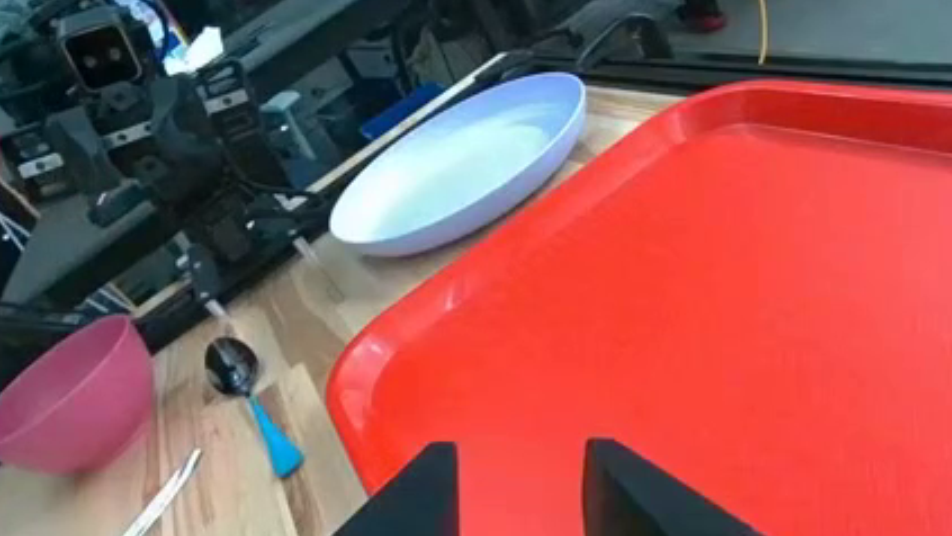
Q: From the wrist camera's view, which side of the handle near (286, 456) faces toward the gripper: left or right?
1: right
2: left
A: 1
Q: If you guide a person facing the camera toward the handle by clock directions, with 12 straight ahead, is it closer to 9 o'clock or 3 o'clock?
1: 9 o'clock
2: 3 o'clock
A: 2
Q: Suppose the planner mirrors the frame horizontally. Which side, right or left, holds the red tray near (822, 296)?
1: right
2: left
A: 2
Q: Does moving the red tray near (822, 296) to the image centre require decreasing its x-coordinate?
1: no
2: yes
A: 2
